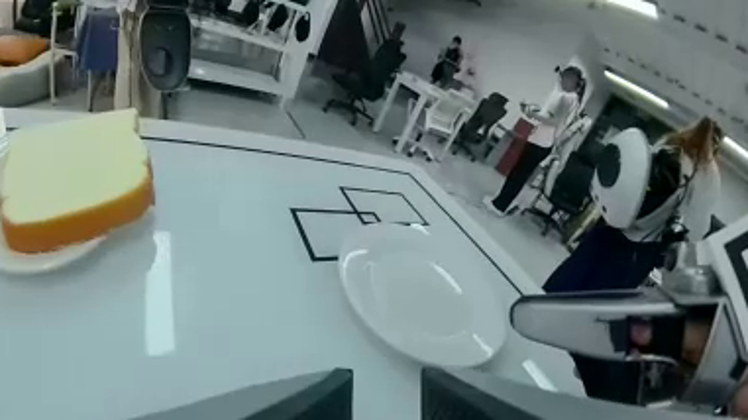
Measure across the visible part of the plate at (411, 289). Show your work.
True span ≈ 15.0 cm
Edges: (347, 239), (495, 352)
Span in pixels = √((495 − 347)² + (352 − 239)²) = 186 px
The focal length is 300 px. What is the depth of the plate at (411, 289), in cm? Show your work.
Depth = focal length × true span ÷ span in pixels = 300 × 15.0 ÷ 186 = 24.2 cm
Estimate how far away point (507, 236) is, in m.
2.75
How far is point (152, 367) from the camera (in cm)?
11.1
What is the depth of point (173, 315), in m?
0.14
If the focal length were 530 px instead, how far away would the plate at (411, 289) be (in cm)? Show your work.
Depth = focal length × true span ÷ span in pixels = 530 × 15.0 ÷ 186 = 42.7 cm
